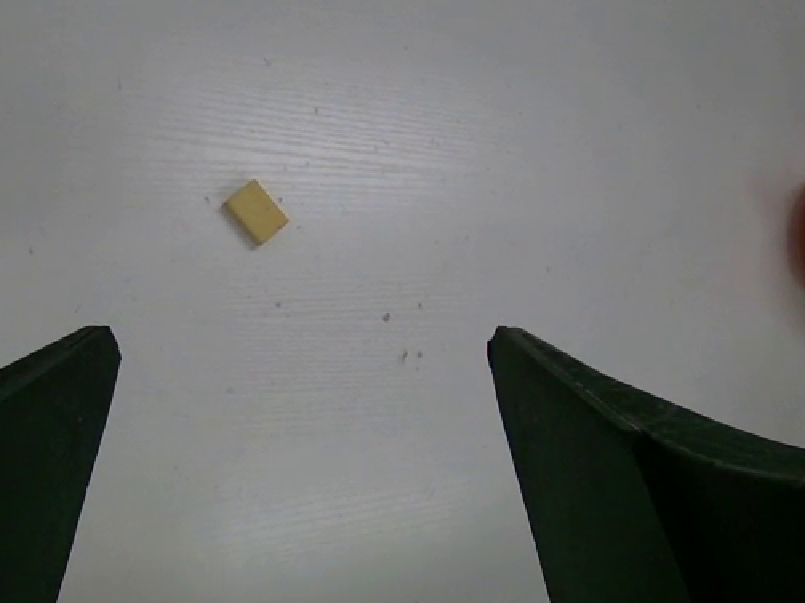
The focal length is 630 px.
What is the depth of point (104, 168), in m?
0.342
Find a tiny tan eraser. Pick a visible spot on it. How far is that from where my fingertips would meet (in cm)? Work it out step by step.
Where the fingertips would meet: pixel (303, 339), depth ~ 14.9 cm
Tiny tan eraser: pixel (250, 205), depth ~ 35.7 cm
Forward = object depth - fingertip depth = 35.7 - 14.9 = 20.8 cm
Right of the fingertips ~ -3.8 cm
Down from the fingertips ~ -5.4 cm
Straight-line distance = sqrt(forward**2 + right**2 + down**2) = sqrt(20.8**2 + (-3.8)**2 + (-5.4)**2) = 21.8 cm
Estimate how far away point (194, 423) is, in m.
0.348
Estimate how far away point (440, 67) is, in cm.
41.8
